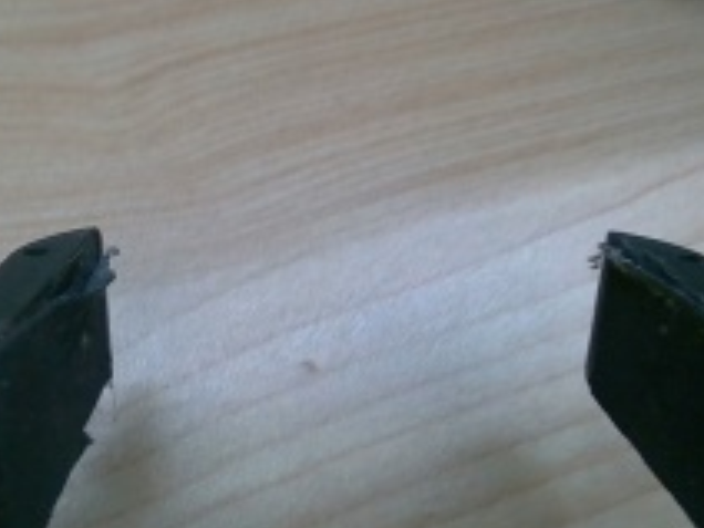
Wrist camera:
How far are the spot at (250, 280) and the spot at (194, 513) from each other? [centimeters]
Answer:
4.0 centimeters
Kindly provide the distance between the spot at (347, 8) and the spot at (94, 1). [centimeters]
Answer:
5.7 centimeters
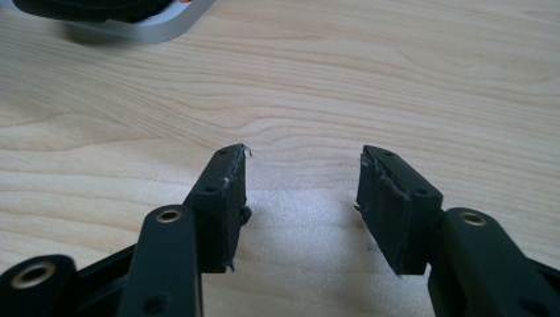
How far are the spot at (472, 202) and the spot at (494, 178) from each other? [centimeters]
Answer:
1.7 centimeters
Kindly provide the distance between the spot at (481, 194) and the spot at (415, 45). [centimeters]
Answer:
9.4 centimeters
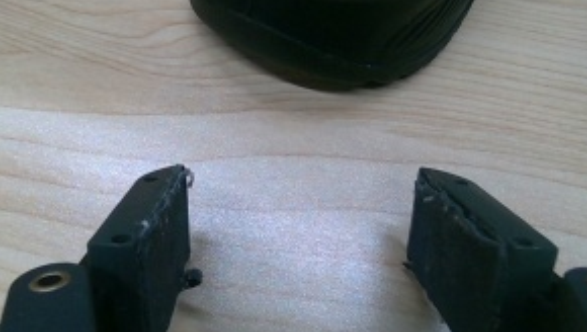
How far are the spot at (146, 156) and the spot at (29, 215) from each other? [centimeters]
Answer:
3.3 centimeters
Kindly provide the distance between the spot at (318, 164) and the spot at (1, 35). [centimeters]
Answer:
11.4 centimeters
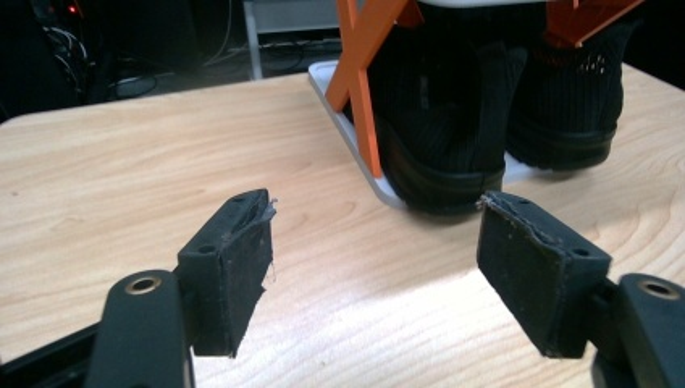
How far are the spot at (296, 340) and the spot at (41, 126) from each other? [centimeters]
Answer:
35.1 centimeters
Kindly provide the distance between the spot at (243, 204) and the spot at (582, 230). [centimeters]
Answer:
30.5 centimeters
